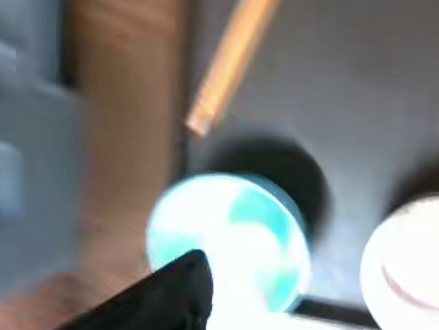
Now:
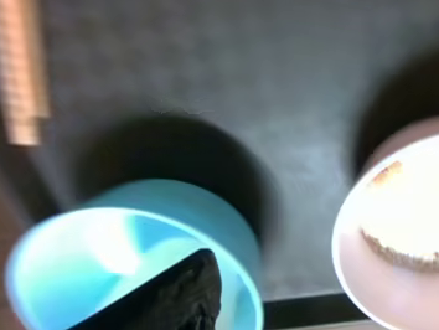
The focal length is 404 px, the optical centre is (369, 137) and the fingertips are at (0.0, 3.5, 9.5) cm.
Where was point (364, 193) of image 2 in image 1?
[390, 230]
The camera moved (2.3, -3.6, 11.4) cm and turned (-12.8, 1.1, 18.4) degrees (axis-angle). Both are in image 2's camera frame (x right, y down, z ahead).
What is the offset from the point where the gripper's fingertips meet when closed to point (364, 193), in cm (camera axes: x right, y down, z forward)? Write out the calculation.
Match in image 1: (390, 230)
Lens distortion: small
Corrected for the turn = (390, 230) rotated by (12.8, -1.1, -18.4) degrees = (395, 130)
Disparity in y = 130 - 193 = -63 px
Pixels from centre = 130 - 137 = -7 px
Depth = (focal length * move down - pixels from centre * move ahead) / disparity = (404 * (-3.6) - (-7) * 11.4) / (-63) = (-1454.4 - (-79.8)) / (-63) = -1374.6 / (-63) = 21.8 cm
Right of the camera = (x - centre x) * depth / focal length = (364 - 369) * 21.8 / 404 = -0.3 cm
Down from the camera = (y - centre y) * depth / focal length = (193 - 137) * 21.8 / 404 = 3.0 cm
Offset = (right, down, depth) - fingertips = (-0.3, 3.0, 21.8) - (0.0, 3.5, 9.5) = (-0.3, -0.5, 12.3) cm
Is that point where the fingertips would close? no
